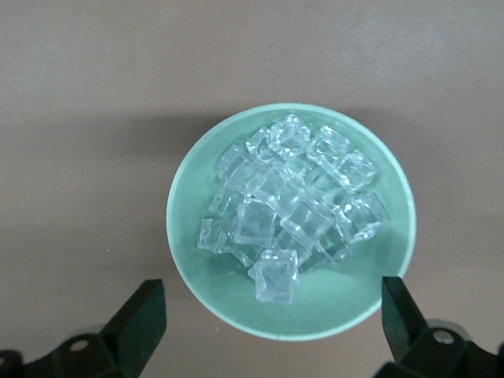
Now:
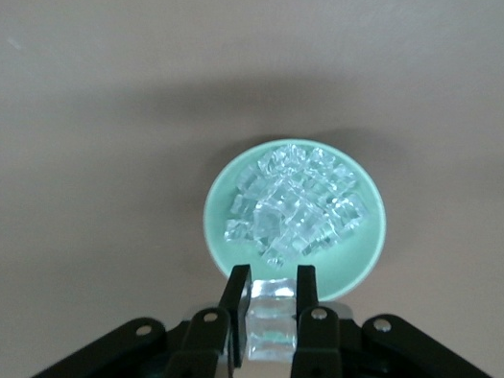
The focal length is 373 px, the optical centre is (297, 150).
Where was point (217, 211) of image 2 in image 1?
[187, 207]
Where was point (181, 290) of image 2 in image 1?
hidden
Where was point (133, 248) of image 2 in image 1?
[82, 254]
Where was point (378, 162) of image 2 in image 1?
[401, 155]
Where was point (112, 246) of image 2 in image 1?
[55, 250]
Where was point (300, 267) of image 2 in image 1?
on the gripper
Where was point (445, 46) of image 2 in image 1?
[492, 9]
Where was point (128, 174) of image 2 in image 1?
[80, 157]
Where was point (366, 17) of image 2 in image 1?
out of view
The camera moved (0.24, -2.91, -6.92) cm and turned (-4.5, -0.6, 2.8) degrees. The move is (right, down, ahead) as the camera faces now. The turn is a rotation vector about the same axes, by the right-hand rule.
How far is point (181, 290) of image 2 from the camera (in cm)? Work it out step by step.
In image 1: hidden, so can't triangulate
Depth by eye ≈ 34.9 cm
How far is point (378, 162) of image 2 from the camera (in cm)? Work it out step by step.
In image 1: (401, 155)
Lens distortion: small
With the camera's turn undone = (401, 155) rotated by (4.5, 0.6, -2.8) degrees = (405, 120)
Disparity in y = 120 - 162 = -42 px
Pixels from centre = 120 - 150 = -30 px
Depth = (focal length * move down - pixels from centre * move ahead) / disparity = (373 * (-2.91) - (-30) * (-6.92)) / (-42) = (-1085.43 - 207.6) / (-42) = -1293.03 / (-42) = 30.8 cm
